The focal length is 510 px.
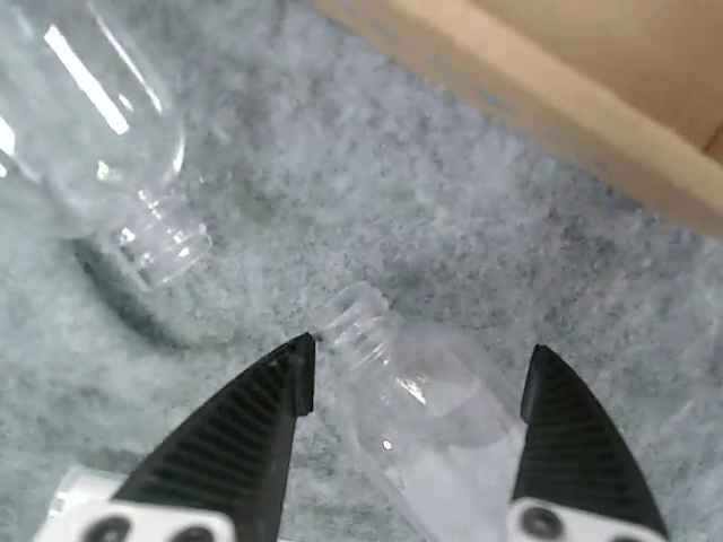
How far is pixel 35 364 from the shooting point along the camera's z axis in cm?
13.8

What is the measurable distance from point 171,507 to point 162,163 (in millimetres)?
79

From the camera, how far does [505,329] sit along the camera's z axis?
0.478 feet

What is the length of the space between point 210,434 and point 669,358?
13.3cm

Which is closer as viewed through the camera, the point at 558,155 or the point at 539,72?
the point at 539,72

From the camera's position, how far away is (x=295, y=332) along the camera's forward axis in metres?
0.140

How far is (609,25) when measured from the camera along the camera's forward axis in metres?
0.119

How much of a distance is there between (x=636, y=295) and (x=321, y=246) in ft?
0.297

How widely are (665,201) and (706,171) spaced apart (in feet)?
0.093

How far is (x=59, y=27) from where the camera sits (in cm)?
11.1

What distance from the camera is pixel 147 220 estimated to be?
127 millimetres

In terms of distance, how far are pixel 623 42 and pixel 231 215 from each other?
0.103 metres

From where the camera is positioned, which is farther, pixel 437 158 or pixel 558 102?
pixel 437 158

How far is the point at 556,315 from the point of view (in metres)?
0.146

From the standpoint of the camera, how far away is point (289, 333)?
0.460ft

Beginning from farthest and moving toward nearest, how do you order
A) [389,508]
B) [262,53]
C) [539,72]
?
1. [389,508]
2. [262,53]
3. [539,72]

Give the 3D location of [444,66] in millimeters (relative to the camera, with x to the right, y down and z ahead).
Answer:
(13, -37, 92)

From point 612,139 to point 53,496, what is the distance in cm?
17.4

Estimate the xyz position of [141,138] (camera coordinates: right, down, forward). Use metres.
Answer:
(-0.054, -0.031, 0.120)

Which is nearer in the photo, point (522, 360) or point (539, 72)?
point (539, 72)

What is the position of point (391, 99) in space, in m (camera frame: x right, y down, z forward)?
(0.005, -0.042, 0.123)

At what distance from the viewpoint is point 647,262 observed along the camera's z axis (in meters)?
0.143

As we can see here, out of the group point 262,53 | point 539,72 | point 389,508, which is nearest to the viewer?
point 539,72
